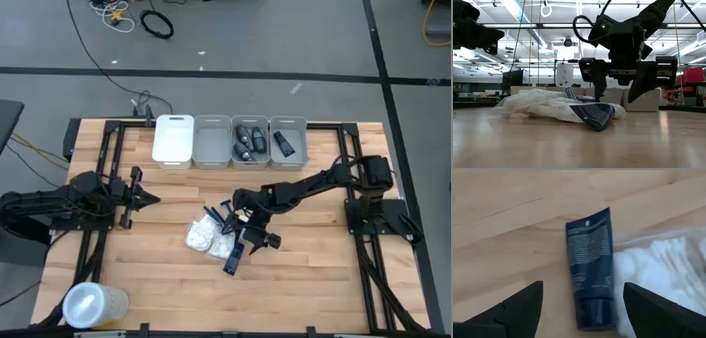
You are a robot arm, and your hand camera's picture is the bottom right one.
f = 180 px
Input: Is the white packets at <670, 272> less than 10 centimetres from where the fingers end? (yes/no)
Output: Yes.
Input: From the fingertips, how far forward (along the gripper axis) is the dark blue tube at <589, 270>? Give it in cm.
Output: 1.9 centimetres along the approach axis.
